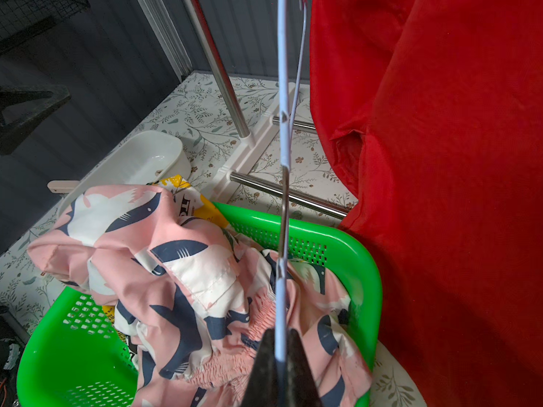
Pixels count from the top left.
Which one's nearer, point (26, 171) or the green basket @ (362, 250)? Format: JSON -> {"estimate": "green basket @ (362, 250)"}
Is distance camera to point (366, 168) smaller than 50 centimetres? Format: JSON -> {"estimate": true}
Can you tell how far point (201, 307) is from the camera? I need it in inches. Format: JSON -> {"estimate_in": 8.9}
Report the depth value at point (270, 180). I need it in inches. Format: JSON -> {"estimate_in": 18.9}
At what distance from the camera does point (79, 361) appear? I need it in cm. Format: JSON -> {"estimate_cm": 32.6}
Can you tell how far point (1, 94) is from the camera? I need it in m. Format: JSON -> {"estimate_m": 0.243}
